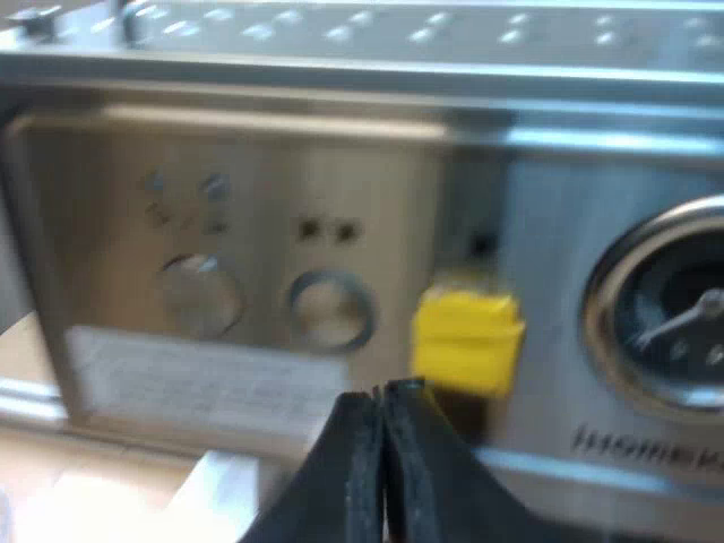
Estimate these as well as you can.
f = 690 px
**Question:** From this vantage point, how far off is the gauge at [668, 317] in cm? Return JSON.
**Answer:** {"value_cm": 13.4}

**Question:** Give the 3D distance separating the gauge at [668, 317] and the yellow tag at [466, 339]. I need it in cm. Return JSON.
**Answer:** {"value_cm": 3.9}

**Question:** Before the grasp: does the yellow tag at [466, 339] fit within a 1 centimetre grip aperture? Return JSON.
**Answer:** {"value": false}

